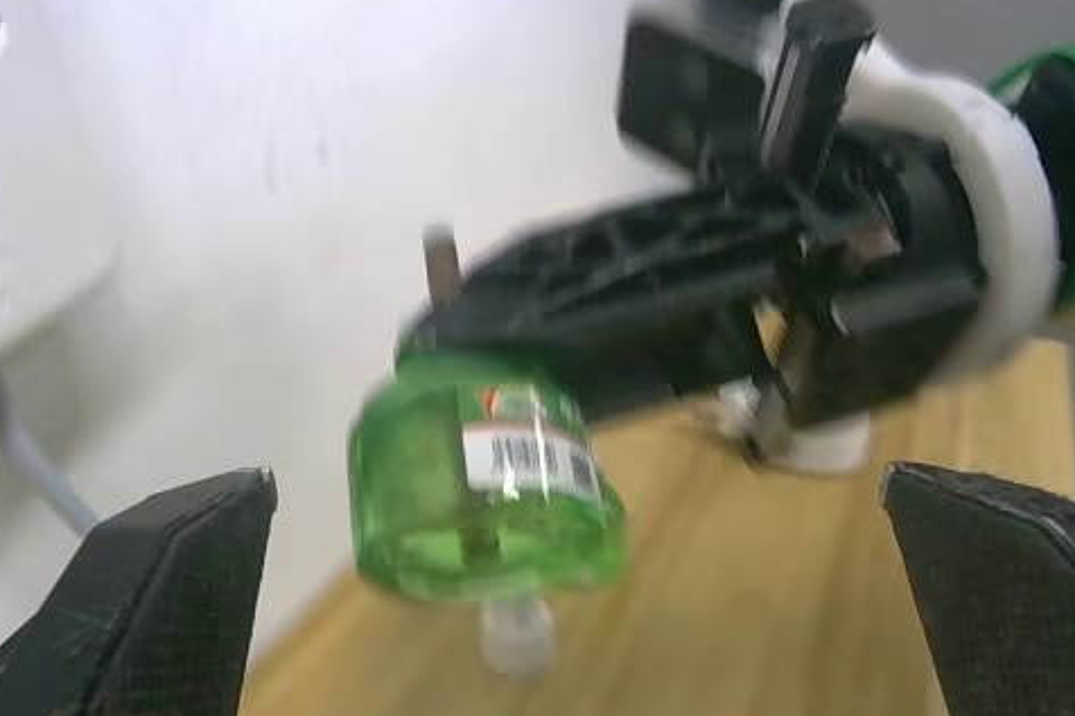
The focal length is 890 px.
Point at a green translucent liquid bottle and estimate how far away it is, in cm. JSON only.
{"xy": [486, 504], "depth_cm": 12.4}
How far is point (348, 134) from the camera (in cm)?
31.8
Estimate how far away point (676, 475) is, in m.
0.416
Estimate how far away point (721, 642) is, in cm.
32.3
